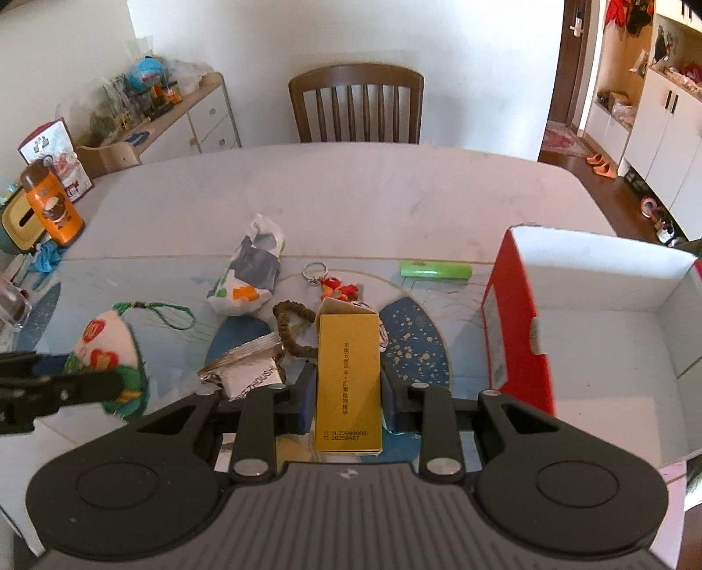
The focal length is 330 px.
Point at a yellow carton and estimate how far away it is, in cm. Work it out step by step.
Pixel: (349, 373)
Edges: (348, 311), (348, 453)
Size in pixels = 453 - 311 = 142 px
True size: about 5.6 cm
Distance from the camera = focal length * true size / size in pixels = 330 * 5.6 / 142 = 13.0 cm
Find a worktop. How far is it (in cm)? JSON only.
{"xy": [351, 193], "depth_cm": 48.7}
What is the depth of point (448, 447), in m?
0.065
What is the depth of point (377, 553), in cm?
3.8
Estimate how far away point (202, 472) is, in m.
0.052
